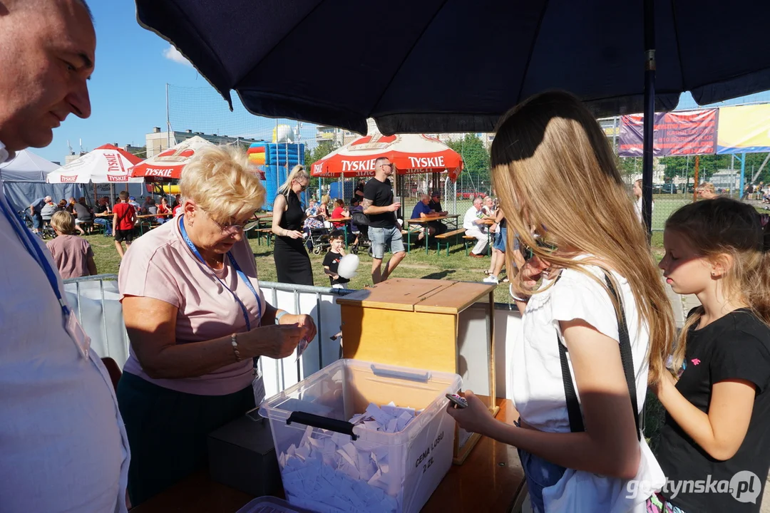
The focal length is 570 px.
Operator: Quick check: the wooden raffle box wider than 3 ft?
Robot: No
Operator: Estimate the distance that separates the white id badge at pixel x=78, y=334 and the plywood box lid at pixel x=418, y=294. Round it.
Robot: 3 ft
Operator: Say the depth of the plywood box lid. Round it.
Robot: 5 ft
